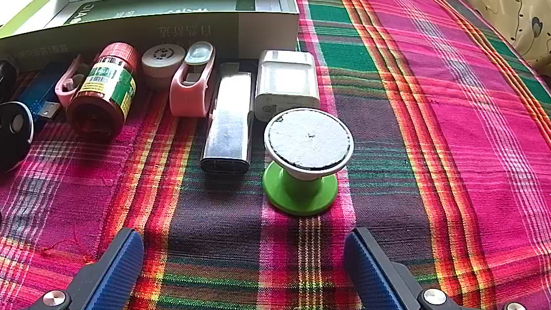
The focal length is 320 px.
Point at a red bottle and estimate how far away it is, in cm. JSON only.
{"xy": [103, 93], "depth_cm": 14.1}
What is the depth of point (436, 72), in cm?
20.4
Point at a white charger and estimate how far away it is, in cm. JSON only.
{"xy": [287, 80], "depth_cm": 16.0}
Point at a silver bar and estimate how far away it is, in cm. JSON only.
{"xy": [227, 125], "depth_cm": 15.2}
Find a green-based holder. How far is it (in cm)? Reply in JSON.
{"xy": [306, 160], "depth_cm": 11.0}
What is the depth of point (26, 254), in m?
0.115
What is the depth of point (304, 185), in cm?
13.0
